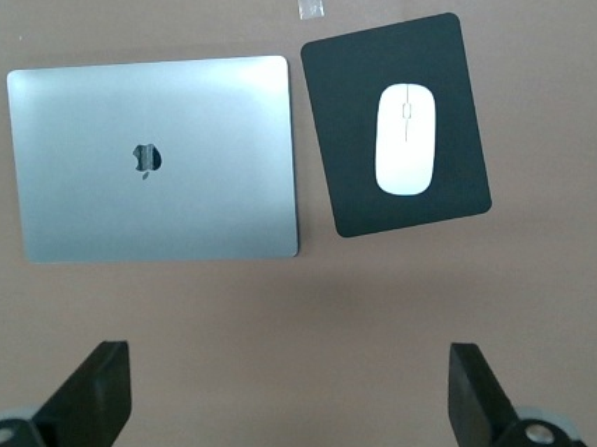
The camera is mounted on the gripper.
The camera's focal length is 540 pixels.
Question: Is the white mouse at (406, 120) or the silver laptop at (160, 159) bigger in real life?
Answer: The silver laptop

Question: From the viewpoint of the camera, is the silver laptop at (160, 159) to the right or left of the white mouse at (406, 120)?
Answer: Left

